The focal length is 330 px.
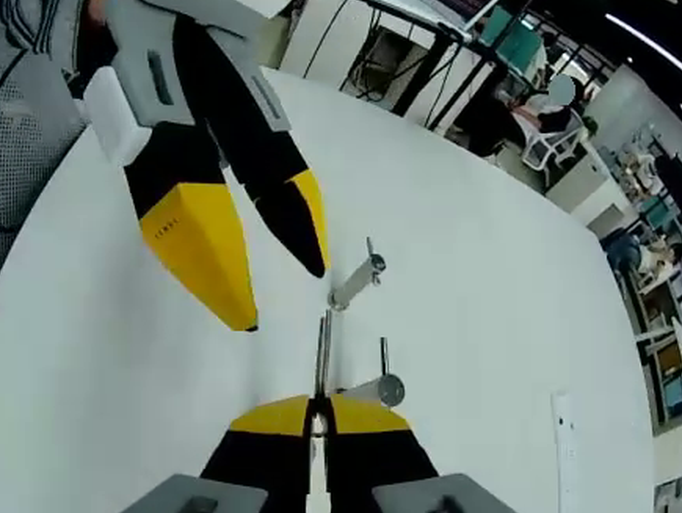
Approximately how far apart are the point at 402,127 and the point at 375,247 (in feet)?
0.882

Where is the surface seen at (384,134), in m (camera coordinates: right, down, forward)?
(0.066, -0.175, 0.455)

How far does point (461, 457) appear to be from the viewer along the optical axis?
9.37 inches

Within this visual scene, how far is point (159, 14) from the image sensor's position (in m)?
0.087

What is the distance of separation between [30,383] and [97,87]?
184 millimetres

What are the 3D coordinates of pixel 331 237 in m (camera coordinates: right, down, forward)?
(-0.008, -0.017, 0.301)

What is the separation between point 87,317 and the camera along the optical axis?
167 mm

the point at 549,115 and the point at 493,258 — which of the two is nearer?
the point at 493,258

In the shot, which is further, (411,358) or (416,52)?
(416,52)

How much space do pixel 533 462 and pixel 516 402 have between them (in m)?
0.079

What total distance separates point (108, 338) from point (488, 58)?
186.0 cm

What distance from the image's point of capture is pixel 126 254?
0.203 m

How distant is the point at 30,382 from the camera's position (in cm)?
12.5

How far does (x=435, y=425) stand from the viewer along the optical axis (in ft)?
0.801

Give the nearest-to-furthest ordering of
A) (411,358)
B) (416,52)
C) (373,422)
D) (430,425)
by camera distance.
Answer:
(373,422)
(430,425)
(411,358)
(416,52)

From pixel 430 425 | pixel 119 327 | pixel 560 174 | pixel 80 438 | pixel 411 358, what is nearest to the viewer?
pixel 80 438

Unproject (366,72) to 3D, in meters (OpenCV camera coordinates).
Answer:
(0.226, -1.396, 2.268)

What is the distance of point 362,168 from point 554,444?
419 mm

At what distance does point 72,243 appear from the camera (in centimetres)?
18.4

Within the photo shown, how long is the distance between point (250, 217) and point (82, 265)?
0.470 feet

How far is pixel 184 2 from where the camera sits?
9.0 cm

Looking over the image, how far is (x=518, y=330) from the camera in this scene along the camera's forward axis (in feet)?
1.188

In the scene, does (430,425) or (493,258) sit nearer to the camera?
(430,425)
